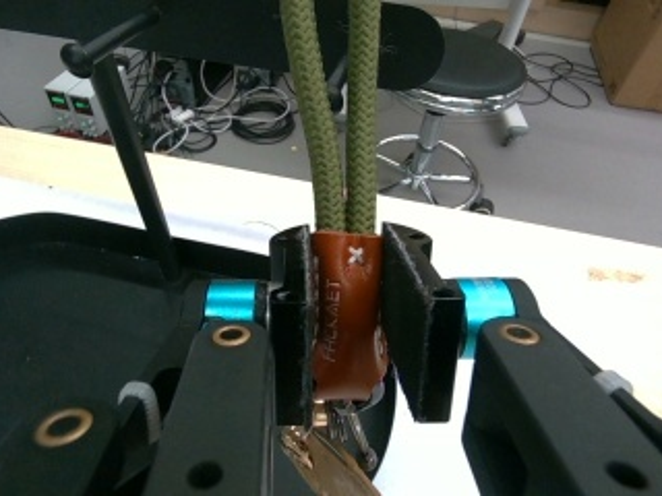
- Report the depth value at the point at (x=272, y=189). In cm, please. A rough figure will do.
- roughly 37 cm
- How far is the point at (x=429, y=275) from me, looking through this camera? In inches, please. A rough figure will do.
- roughly 3 in
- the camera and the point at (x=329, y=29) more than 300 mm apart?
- no
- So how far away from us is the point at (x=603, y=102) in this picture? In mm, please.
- roughly 1909 mm
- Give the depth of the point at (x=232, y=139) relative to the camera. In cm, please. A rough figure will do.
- roughly 146 cm
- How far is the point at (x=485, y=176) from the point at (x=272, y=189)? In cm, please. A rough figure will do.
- roughly 127 cm
